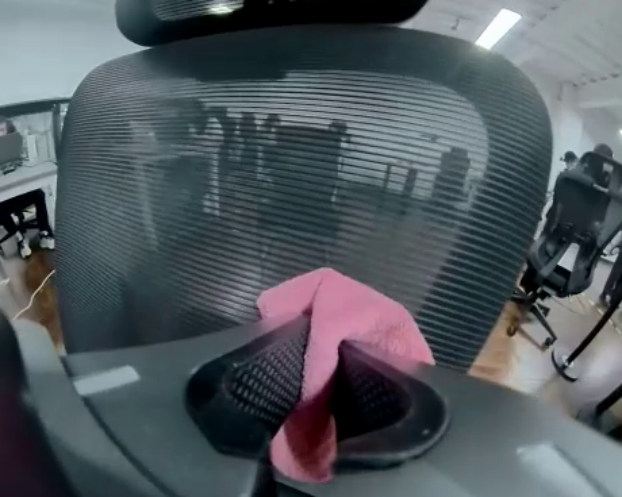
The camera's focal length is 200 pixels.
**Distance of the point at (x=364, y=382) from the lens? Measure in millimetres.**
Around 83 millimetres.

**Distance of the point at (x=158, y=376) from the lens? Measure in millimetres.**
Around 42 millimetres.

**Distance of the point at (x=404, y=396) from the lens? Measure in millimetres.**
Around 53 millimetres.

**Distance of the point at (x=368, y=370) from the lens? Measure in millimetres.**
Around 79 millimetres.

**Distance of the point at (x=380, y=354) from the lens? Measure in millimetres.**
Around 84 millimetres.

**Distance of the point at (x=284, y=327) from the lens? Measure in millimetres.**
Around 90 millimetres.

